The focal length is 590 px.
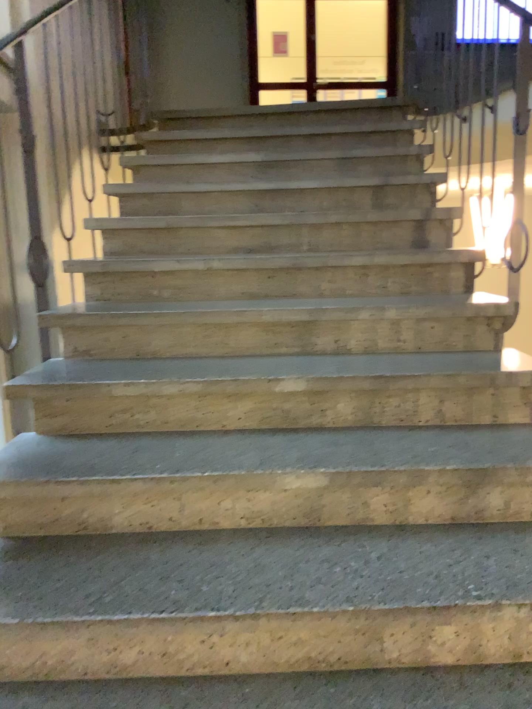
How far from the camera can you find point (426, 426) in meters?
1.75

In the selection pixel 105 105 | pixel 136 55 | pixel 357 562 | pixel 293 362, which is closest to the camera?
pixel 357 562

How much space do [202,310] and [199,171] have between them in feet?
4.02

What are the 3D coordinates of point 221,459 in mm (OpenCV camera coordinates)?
(-111, 291, 1509)

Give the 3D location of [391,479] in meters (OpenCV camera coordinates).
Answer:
(0.31, 0.33, 1.46)

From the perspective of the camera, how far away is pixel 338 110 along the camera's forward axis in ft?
11.8

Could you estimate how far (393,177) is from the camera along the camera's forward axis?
9.24 feet

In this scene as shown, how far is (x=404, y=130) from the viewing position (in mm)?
3281

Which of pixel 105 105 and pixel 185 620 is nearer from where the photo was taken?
pixel 185 620

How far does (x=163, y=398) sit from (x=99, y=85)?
1.80 metres

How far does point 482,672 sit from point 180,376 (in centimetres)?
108

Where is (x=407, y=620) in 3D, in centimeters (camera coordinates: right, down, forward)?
(29, 56, 120)

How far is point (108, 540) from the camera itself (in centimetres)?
146

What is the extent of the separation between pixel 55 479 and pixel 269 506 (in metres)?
0.53

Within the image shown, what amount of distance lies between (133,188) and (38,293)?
2.22ft

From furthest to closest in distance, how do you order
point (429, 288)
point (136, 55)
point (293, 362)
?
point (136, 55), point (429, 288), point (293, 362)

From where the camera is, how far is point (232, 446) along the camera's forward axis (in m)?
1.60

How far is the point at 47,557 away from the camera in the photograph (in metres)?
1.38

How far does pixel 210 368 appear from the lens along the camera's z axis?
6.06 ft

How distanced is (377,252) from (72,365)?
4.25 ft

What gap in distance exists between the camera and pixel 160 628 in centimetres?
121
